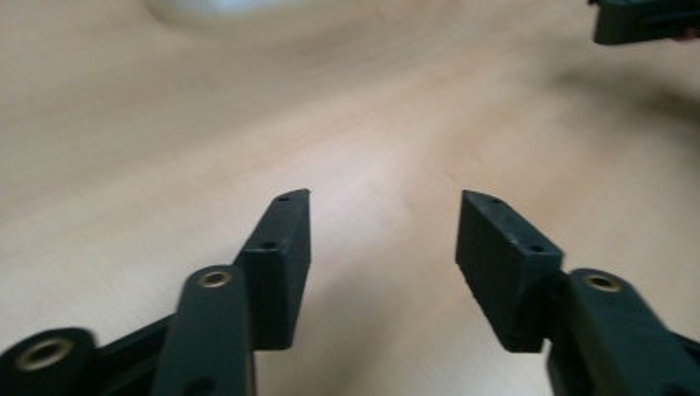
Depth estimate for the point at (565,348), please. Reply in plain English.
Relative to the camera, the point at (565,348) sits at a depth of 0.065 m.

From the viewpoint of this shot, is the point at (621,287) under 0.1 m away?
yes

